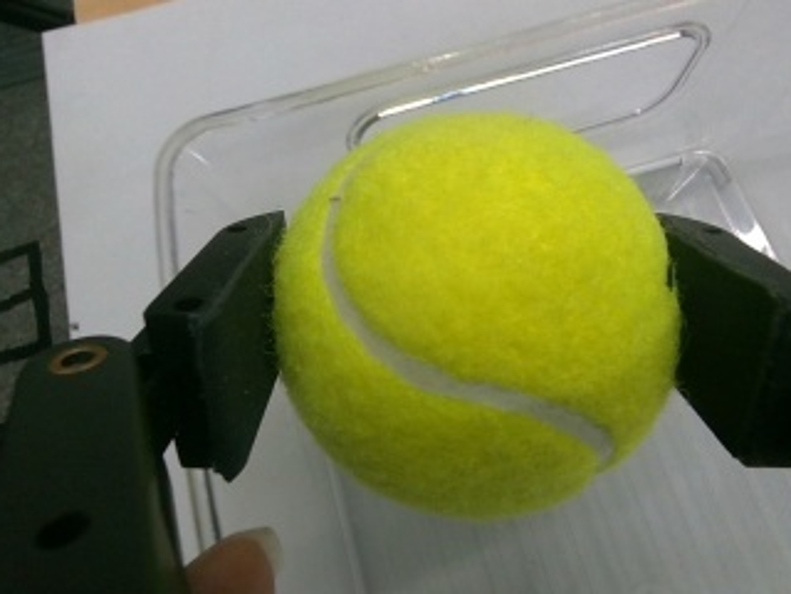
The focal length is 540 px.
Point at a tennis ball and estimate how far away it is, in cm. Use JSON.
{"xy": [478, 315], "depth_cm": 7.7}
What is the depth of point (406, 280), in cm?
8.0
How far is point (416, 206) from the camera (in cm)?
8.3
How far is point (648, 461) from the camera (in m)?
0.151
